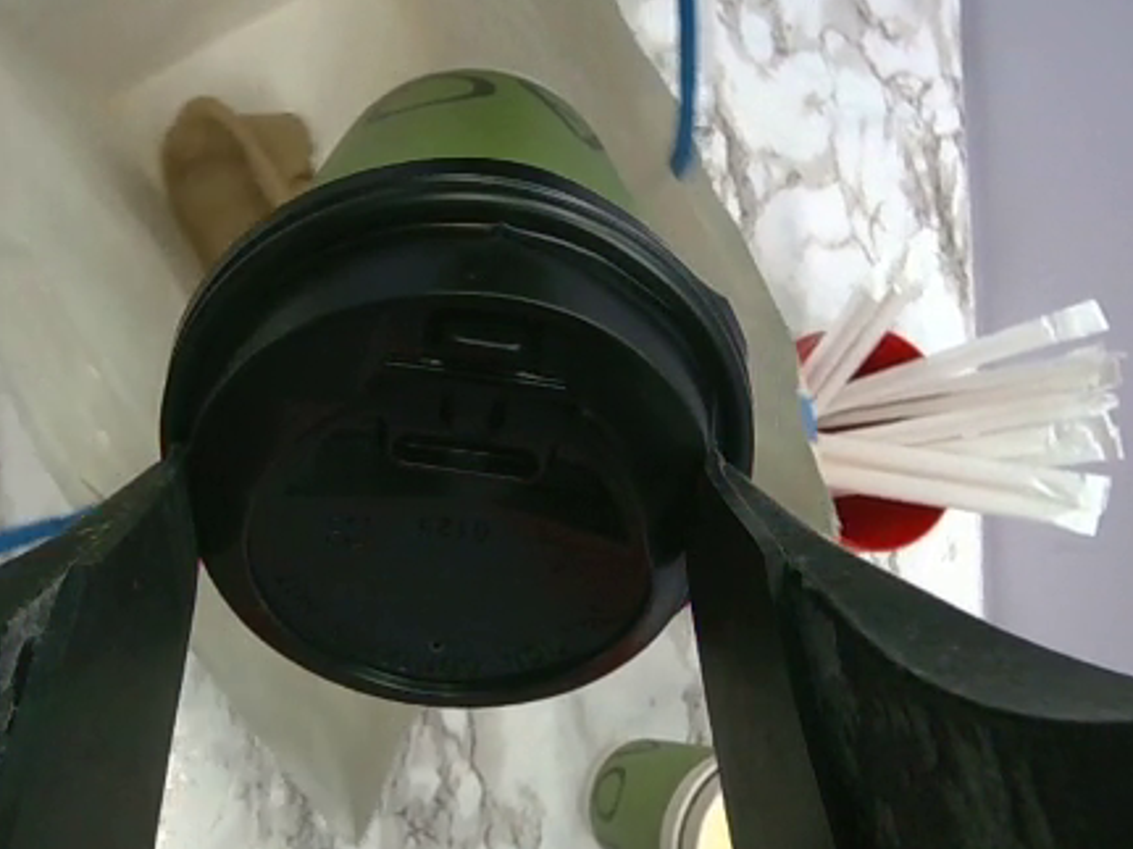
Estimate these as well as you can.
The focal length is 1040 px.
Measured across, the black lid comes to 3.0 inches.
